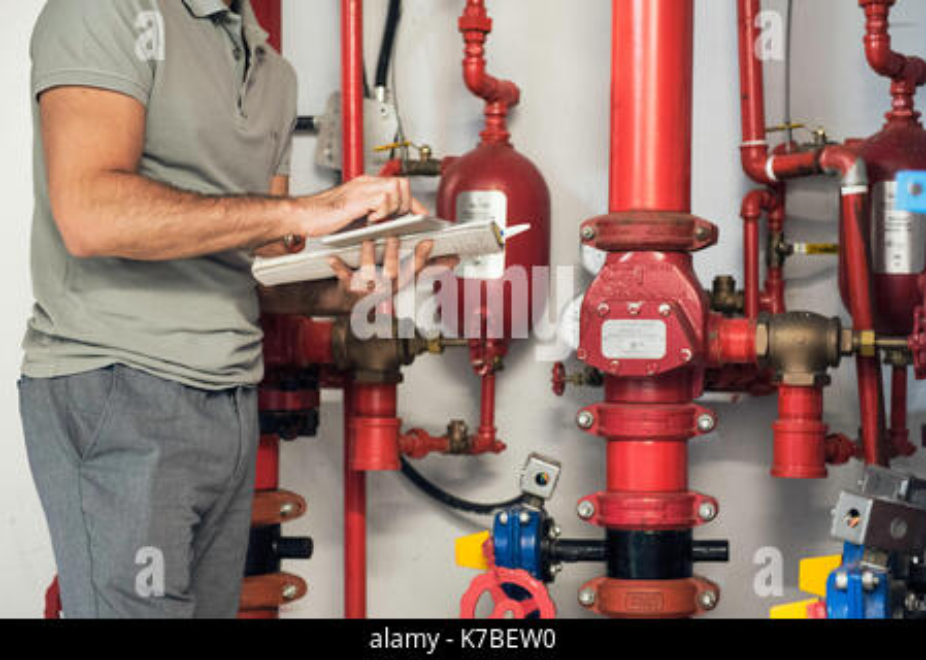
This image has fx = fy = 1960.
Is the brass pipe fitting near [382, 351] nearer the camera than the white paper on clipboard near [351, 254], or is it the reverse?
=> the white paper on clipboard
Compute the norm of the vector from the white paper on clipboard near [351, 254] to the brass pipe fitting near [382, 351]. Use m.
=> around 0.51 m
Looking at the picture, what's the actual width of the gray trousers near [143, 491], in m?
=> around 0.31 m
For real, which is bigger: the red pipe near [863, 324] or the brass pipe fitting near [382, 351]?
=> the red pipe
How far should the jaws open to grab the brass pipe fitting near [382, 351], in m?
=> around 0.09 m
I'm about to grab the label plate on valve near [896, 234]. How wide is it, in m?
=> around 0.08 m
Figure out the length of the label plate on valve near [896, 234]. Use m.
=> around 0.13 m
